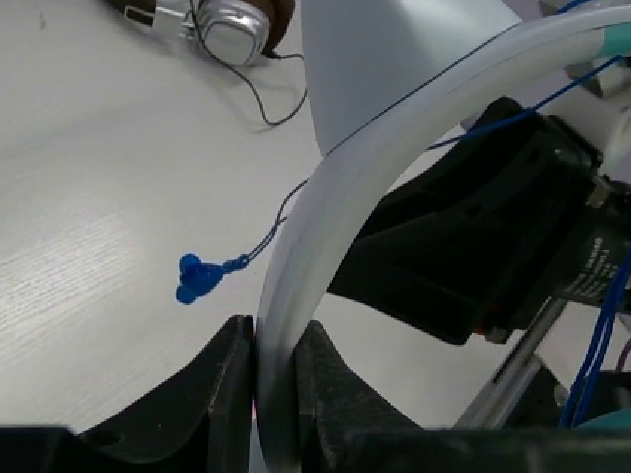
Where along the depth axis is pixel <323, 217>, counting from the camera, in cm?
~11.9 cm.
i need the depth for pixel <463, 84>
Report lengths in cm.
~11.3 cm.
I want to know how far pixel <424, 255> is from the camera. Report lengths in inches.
~10.3 in.
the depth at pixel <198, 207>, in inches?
~19.8 in.
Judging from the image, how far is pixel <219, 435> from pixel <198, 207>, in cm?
~43.4 cm.
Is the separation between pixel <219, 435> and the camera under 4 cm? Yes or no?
No.
